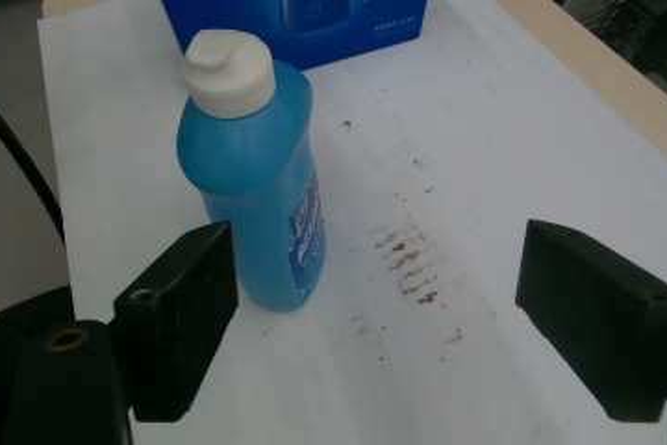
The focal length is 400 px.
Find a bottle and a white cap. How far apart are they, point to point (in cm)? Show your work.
Bottle: at (243, 149), depth ~ 15.4 cm
White cap: at (226, 65), depth ~ 13.5 cm
Offset in the image plane ~ 2.5 cm
Depth offset = 15.4 - 13.5 = 1.9 cm
Straight-line distance = sqrt(offset in the image plane**2 + depth offset**2) = sqrt(2.5**2 + 1.9**2) = 3.1 cm
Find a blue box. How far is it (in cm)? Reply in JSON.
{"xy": [315, 32], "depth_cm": 38.6}
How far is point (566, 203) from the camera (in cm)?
33.7
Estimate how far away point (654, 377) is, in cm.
6.9
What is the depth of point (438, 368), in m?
0.271
